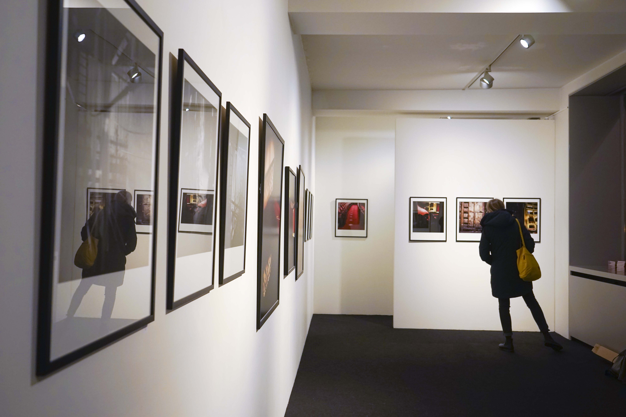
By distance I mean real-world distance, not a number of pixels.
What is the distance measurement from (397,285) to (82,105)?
675 cm

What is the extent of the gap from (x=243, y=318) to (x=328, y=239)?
21.0ft

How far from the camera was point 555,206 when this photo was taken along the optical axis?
700 cm

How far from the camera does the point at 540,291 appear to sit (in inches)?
273

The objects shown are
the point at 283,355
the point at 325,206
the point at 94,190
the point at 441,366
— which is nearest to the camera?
the point at 94,190

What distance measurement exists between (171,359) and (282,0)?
113 inches

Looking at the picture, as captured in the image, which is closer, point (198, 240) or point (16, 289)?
point (16, 289)

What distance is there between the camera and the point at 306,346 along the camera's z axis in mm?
6000

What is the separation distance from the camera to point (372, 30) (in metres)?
4.02

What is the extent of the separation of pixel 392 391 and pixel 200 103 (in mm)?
3787

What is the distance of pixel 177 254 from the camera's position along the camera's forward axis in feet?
3.78

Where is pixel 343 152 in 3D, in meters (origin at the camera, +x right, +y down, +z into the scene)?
(0.58, -1.05, 8.42)

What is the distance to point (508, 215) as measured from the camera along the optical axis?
582 centimetres

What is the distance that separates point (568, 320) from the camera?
648 cm

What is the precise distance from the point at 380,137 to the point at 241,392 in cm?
701

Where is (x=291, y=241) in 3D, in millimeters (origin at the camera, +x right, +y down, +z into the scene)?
(-180, 279, 3879)

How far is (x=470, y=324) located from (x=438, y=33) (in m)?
4.65

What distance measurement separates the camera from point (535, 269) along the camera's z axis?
5645mm

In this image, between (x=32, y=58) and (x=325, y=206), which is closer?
(x=32, y=58)

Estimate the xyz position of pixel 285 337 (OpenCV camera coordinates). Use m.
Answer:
(-0.23, 1.08, 3.78)

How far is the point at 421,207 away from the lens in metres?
7.12

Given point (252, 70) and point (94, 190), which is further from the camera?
point (252, 70)

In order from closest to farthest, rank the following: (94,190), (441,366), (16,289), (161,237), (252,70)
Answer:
1. (16,289)
2. (94,190)
3. (161,237)
4. (252,70)
5. (441,366)
